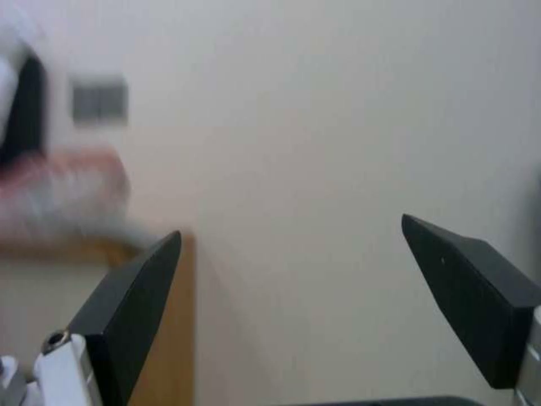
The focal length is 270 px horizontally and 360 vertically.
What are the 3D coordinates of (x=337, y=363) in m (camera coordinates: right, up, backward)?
(0.172, -0.311, -0.704)

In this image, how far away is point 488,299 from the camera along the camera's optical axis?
7.5 cm

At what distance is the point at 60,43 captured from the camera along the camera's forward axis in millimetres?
828

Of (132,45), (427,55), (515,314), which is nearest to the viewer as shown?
(515,314)

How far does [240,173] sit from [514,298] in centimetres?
70.0

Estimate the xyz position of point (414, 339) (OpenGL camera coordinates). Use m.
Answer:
(0.360, -0.254, -0.679)

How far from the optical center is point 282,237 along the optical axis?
0.73 m

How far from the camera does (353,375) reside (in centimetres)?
69.8

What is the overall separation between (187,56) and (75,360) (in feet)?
2.68

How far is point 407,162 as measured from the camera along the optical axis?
0.69 metres

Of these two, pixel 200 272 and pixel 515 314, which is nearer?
pixel 515 314

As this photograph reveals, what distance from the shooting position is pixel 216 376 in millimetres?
745

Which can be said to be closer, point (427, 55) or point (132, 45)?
point (427, 55)

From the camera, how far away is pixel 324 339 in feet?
2.33

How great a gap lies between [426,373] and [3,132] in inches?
47.69

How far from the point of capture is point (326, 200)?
0.72m

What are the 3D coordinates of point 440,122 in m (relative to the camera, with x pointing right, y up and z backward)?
(0.428, 0.153, -0.681)

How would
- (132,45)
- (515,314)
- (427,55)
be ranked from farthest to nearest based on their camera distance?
(132,45), (427,55), (515,314)

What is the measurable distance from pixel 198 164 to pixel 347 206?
0.42m

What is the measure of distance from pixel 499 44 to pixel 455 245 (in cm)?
82.1

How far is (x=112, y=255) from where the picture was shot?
427 mm

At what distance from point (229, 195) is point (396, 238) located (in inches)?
17.46

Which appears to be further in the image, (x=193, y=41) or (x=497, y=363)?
(x=193, y=41)
